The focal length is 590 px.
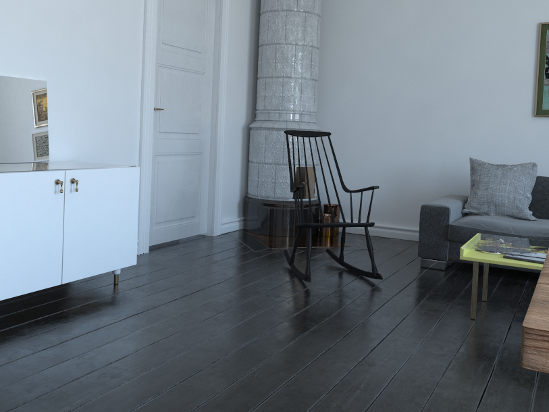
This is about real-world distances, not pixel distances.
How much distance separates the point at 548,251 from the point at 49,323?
7.76 ft

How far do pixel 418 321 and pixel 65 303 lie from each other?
6.29ft

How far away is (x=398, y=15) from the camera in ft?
18.4

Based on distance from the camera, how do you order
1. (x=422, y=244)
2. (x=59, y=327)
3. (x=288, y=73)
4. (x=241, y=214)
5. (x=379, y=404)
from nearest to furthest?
1. (x=379, y=404)
2. (x=59, y=327)
3. (x=422, y=244)
4. (x=288, y=73)
5. (x=241, y=214)

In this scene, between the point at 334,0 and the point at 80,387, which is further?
the point at 334,0

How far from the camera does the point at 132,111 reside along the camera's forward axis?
4389mm

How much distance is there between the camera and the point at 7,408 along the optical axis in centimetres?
211

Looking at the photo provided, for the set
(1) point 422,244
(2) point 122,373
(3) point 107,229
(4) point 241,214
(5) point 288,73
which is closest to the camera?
(2) point 122,373

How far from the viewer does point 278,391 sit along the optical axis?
2329 mm

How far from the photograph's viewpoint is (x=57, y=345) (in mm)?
2699

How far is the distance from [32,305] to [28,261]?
346 mm

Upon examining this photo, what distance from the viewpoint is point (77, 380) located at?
235 centimetres

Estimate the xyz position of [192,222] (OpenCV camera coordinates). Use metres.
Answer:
(-0.73, 0.14, 5.34)

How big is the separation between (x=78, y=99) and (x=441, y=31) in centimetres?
337

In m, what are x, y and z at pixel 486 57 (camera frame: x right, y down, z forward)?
(1.92, -1.34, 5.28)

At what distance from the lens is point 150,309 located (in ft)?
10.8

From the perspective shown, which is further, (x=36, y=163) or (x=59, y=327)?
(x=36, y=163)

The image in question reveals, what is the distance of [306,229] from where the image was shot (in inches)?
226

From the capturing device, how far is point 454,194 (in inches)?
211

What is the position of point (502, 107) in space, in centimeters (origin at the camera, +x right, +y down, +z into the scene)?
(204, -88, 526)

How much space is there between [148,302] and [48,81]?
1524 mm

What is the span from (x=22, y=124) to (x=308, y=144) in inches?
111

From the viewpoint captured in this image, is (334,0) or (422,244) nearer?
(422,244)
